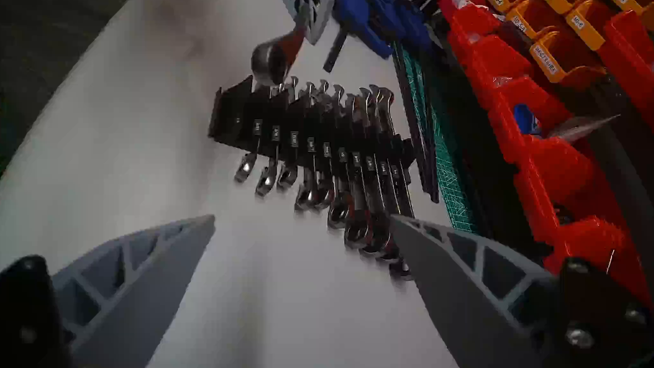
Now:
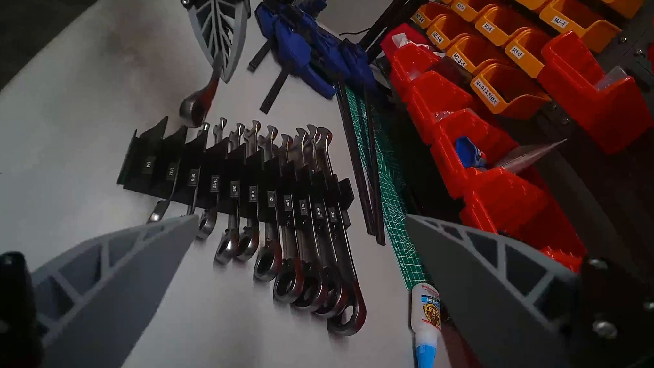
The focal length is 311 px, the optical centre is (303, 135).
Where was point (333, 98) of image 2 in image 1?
[389, 57]
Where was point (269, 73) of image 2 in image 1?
[330, 30]
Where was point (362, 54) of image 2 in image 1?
[418, 12]
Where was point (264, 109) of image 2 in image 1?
[327, 68]
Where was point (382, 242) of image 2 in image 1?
[436, 200]
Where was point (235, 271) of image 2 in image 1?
[312, 218]
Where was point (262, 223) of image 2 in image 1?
[334, 177]
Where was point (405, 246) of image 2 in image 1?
[456, 205]
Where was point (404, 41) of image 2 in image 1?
[463, 2]
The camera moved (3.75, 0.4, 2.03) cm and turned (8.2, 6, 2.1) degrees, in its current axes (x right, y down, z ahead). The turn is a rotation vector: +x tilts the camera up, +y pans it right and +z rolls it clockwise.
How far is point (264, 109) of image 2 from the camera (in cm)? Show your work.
Match in image 1: (327, 68)
Lens distortion: small
Without the rotation = (327, 68) rotated by (-8.2, -6, -2.1) degrees = (293, 113)
Disparity in x = 293 − 264 = 29 px
Pixels from centre = 293 − 303 = -10 px
Depth = (focal length × move right − pixels from centre × move ahead) / disparity = (311 × 3.75 − (-10) × 2.03) / 29 = (1166.25 − (-20.3)) / 29 = 1186.55 / 29 = 40.9 cm
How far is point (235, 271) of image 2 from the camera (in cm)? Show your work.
Match in image 1: (312, 218)
Lens distortion: small
Without the rotation = (312, 218) rotated by (-8.2, -6, -2.1) degrees = (283, 268)
Disparity in x = 283 − 235 = 48 px
Pixels from centre = 283 − 303 = -20 px
Depth = (focal length × move right − pixels from centre × move ahead) / disparity = (311 × 3.75 − (-20) × 2.03) / 48 = (1166.25 − (-40.6)) / 48 = 1206.85 / 48 = 25.1 cm
